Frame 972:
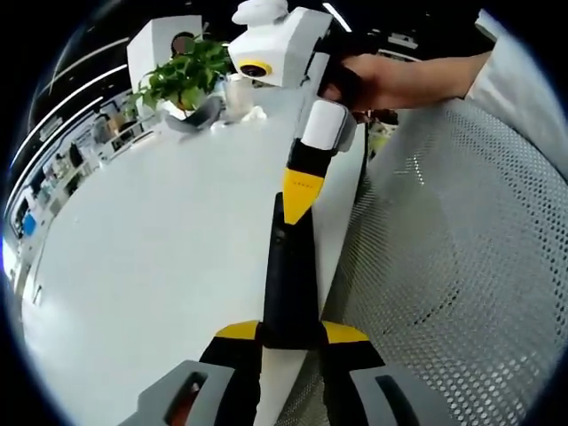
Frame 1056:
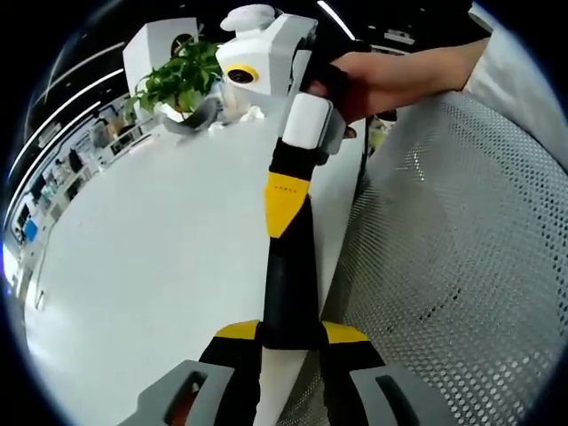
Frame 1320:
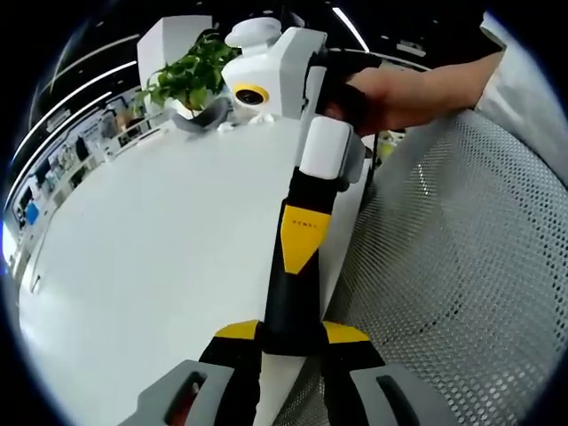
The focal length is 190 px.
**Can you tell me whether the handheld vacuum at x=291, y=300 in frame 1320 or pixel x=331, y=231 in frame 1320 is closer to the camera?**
The handheld vacuum at x=291, y=300 in frame 1320

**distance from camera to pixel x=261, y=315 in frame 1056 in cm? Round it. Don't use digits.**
Thirteen centimetres

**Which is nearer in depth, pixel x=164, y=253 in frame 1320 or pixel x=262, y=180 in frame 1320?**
Pixel x=164, y=253 in frame 1320

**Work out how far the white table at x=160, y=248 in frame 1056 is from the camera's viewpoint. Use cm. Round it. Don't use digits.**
Eighteen centimetres

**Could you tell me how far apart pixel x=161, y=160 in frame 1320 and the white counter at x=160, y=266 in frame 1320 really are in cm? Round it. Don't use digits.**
Thirty-three centimetres

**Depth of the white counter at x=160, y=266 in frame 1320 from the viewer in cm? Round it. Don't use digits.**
Sixteen centimetres

